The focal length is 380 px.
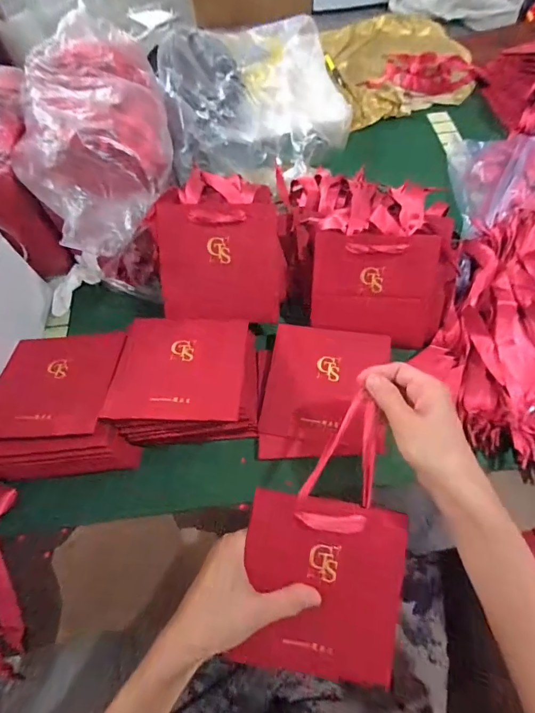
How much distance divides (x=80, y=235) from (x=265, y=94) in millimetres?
459

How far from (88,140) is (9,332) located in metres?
0.243

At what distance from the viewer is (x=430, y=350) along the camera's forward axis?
0.463 metres

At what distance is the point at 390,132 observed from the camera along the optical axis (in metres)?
0.681

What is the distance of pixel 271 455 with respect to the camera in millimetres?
429

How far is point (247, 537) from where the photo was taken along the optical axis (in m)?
0.324

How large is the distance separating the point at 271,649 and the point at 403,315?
36.1cm

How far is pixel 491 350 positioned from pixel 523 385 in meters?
0.050

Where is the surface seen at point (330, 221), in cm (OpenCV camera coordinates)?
(7.5, -16.1, 45.5)

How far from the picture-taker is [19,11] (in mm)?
569

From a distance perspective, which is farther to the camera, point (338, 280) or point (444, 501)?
point (338, 280)

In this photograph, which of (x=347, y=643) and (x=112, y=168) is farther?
(x=112, y=168)

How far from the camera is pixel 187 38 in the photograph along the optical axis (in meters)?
0.649

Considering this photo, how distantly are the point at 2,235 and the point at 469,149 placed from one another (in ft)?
2.310

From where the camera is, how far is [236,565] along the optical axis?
0.318 metres

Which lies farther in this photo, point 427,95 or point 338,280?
point 427,95

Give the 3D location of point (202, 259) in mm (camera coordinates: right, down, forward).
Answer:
(-77, -115, 452)

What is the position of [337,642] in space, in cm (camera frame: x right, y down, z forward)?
(5.8, 23.8, 31.8)

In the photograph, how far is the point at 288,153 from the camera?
61.9cm

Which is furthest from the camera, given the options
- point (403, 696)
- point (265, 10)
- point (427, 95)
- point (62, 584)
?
point (265, 10)

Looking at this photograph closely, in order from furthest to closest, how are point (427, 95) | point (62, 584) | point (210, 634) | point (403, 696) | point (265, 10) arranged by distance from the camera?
point (265, 10) → point (427, 95) → point (403, 696) → point (62, 584) → point (210, 634)

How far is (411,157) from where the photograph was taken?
0.641m

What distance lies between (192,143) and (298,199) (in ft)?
0.653
